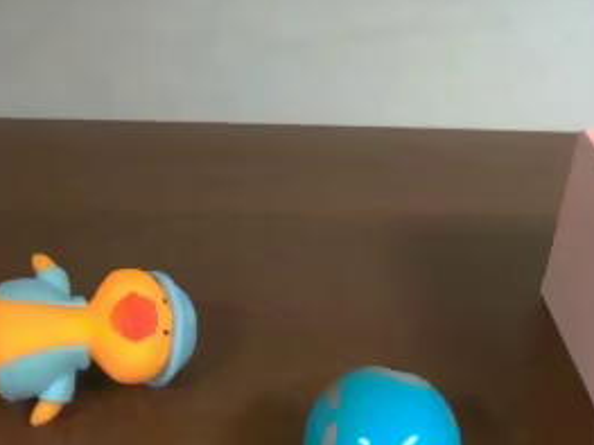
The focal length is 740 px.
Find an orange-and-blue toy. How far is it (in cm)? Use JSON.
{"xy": [37, 330], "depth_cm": 31.2}
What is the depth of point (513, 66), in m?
0.602
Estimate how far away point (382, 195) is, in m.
0.521
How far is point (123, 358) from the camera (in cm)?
31.7
